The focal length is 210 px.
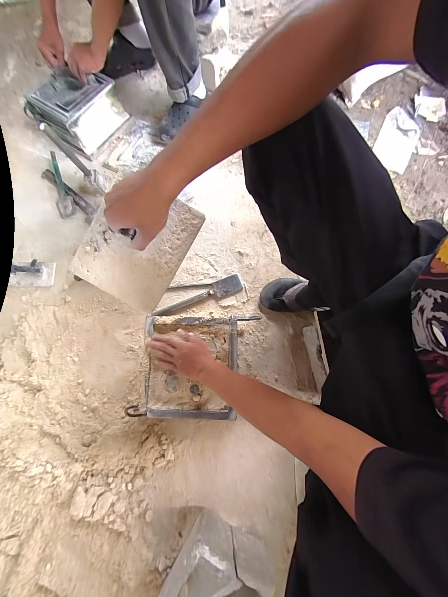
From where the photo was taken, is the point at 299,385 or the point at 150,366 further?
the point at 299,385

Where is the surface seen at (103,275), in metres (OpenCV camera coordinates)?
(-0.215, -0.040, 0.382)

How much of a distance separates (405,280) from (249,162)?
0.257 m

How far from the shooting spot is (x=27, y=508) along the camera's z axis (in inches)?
22.24

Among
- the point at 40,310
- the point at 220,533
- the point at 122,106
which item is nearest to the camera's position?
the point at 220,533

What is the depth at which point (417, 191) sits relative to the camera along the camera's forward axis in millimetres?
747

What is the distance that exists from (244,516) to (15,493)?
608 mm

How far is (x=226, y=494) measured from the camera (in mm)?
582

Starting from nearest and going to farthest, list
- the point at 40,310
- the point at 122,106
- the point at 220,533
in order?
the point at 220,533
the point at 40,310
the point at 122,106

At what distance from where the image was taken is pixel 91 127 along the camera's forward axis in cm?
72.8

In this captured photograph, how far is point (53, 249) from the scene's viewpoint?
74.5cm

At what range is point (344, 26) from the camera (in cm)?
19.1

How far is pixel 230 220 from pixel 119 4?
0.565 m

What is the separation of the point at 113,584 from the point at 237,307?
0.768m

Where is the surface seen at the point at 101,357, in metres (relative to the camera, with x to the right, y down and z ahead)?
(-0.384, 0.186, 0.674)

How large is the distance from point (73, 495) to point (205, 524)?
35.3 centimetres

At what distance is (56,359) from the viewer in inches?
26.18

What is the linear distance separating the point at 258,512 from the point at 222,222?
85.6cm

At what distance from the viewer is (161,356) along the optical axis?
1.735 ft

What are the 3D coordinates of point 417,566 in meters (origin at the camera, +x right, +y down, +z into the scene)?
(0.136, 0.189, 0.151)

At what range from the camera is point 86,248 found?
37.5 centimetres

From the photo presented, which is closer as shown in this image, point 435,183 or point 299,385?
point 299,385
